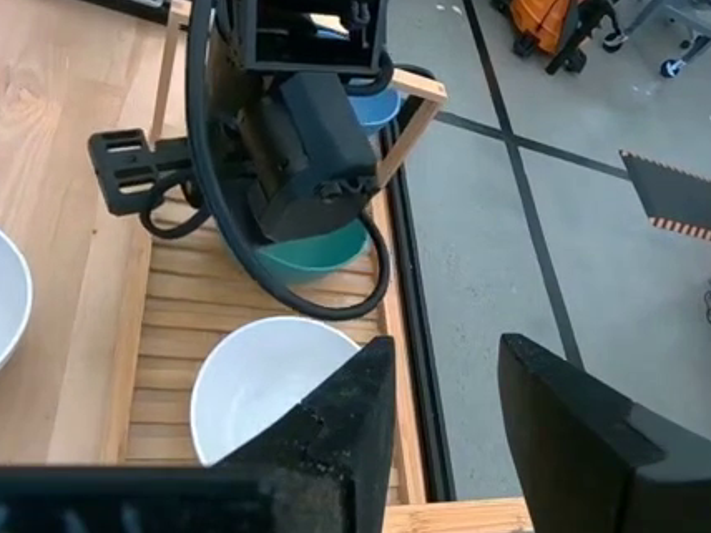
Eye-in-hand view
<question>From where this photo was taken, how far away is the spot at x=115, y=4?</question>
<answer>approximately 62.2 centimetres</answer>
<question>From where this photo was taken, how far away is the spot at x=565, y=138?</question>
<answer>approximately 256.4 centimetres</answer>
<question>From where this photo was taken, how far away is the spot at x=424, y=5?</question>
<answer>approximately 271.2 centimetres</answer>
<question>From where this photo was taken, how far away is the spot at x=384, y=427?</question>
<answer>approximately 8.1 centimetres</answer>
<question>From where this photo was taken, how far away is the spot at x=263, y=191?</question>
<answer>approximately 27.0 centimetres</answer>
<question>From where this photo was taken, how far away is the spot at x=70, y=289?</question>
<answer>approximately 45.0 centimetres</answer>
